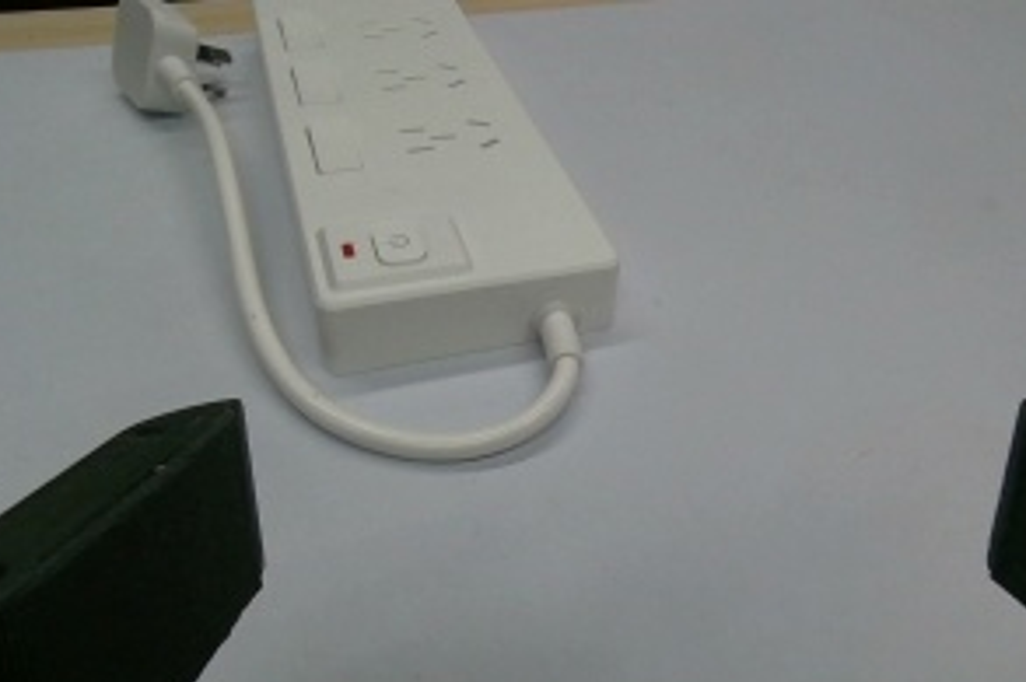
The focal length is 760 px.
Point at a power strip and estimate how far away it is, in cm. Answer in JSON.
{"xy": [453, 239], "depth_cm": 21.4}
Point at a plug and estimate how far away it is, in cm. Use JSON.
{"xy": [169, 40], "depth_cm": 27.3}
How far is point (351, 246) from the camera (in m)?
0.208
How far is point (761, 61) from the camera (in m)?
0.375
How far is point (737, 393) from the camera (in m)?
0.221
